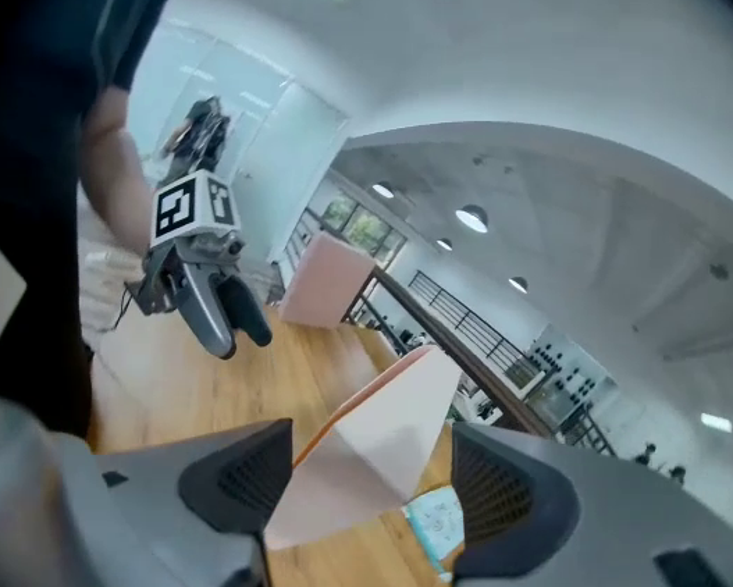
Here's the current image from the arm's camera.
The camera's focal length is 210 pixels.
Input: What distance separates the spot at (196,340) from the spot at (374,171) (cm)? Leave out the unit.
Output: 640.9
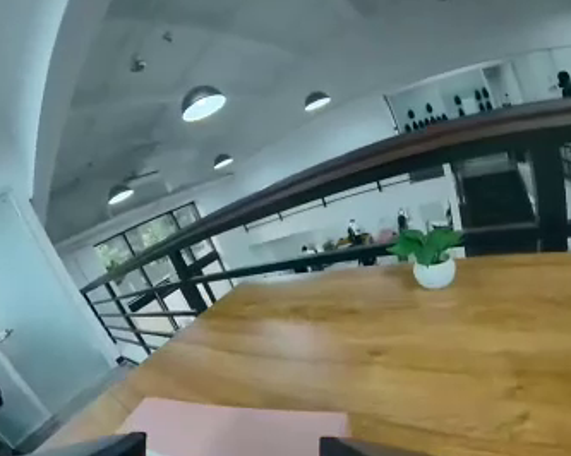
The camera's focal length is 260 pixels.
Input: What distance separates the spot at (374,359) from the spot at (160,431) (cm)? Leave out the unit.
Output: 25.1
